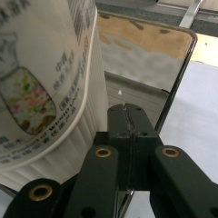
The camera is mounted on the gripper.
Given the spot at (203, 11) and the spot at (182, 113), return the one farther from the camera. spot at (203, 11)
What's the camera's distance to the spot at (147, 54)? Use millimetres. 188
Can you tell me which is farther away, the spot at (192, 101) or the spot at (147, 141)? spot at (192, 101)
Is the camera more than 380 millimetres away from the spot at (201, 134)? no
From the camera's point of view, is the spot at (187, 132) more than 110 millimetres away? yes
What is the true 3D distance from the spot at (147, 54) to the spot at (192, 101)? Use millimetres. 69
